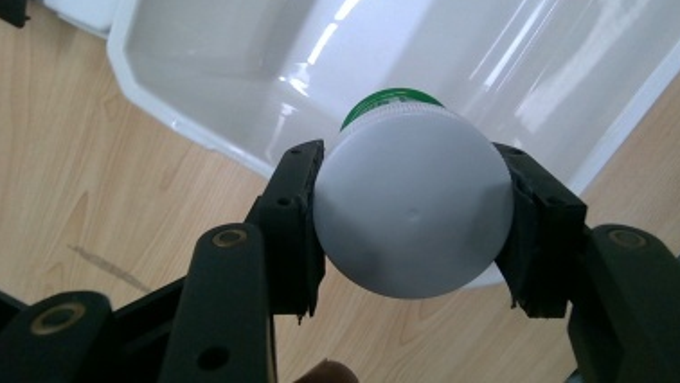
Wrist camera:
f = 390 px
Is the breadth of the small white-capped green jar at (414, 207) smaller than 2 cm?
No.
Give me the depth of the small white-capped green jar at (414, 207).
84 mm.
